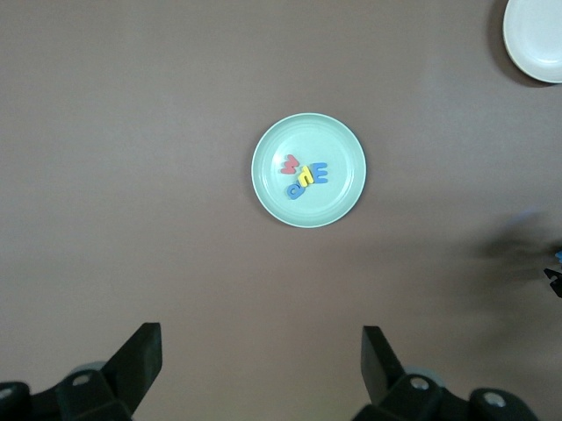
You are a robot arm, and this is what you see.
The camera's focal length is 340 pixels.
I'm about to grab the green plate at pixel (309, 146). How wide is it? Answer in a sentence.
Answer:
The real-world width of the green plate at pixel (309, 146) is close to 19.9 centimetres.
